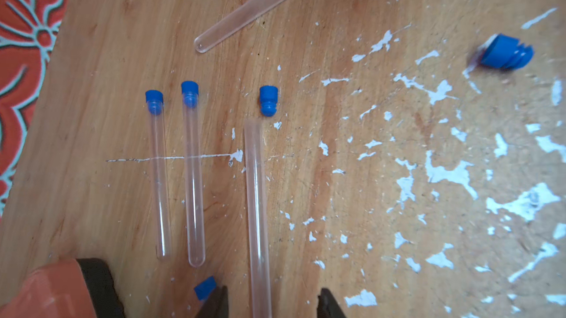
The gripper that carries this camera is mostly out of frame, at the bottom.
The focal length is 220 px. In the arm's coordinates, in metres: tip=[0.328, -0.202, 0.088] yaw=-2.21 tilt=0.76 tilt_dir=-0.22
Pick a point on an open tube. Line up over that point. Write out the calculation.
Open tube: pixel (256, 223)
Spot straight below the gripper: (311, 269)
Gap right in the picture ≈ -0.044 m
Gap up in the picture ≈ 0.031 m
Picture right, in the arm's axes = (cos(yaw), sin(yaw)) = (cos(-2.21), sin(-2.21)) = (-0.597, -0.803)
Picture up, in the arm's axes = (-sin(yaw), cos(yaw)) = (0.803, -0.597)
Move = gap right × picture right + gap up × picture up = -0.044 × (-0.597, -0.803) + 0.031 × (0.803, -0.597) = (0.051, 0.017) m
Goal = tip + move = (0.328, -0.202) + (0.051, 0.017) = (0.379, -0.185) m
Length of the move = √(0.051² + 0.017²) = 0.054 m
Already lined up (within 0.02 m)? 0.054 ≥ 0.02, so no
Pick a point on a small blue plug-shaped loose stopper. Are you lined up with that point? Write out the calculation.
Small blue plug-shaped loose stopper: pixel (268, 100)
Spot straight below the gripper: (311, 269)
Gap right in the picture ≈ -0.028 m
Gap up in the picture ≈ 0.124 m
Picture right, in the arm's axes = (cos(yaw), sin(yaw)) = (cos(-2.21), sin(-2.21)) = (-0.597, -0.803)
Picture up, in the arm's axes = (-sin(yaw), cos(yaw)) = (0.803, -0.597)
Move = gap right × picture right + gap up × picture up = -0.028 × (-0.597, -0.803) + 0.124 × (0.803, -0.597) = (0.116, -0.052) m
Goal = tip + move = (0.328, -0.202) + (0.116, -0.052) = (0.444, -0.254) m
Length of the move = √(0.116² + (-0.052)²) = 0.127 m
Lined up (within 0.02 m)? 0.127 ≥ 0.02, so no
